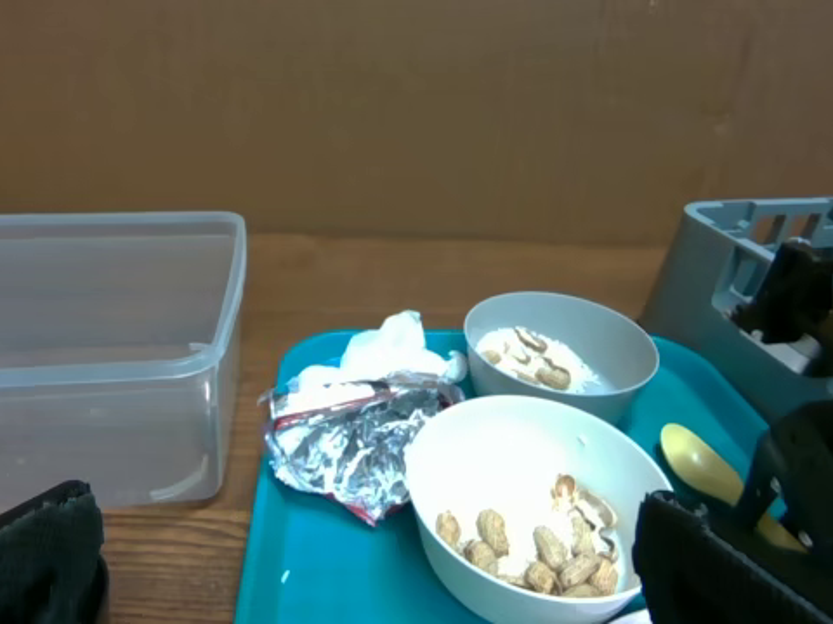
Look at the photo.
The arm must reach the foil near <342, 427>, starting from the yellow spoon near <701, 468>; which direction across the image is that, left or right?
Left
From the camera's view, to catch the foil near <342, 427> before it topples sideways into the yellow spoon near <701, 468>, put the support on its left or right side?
Right
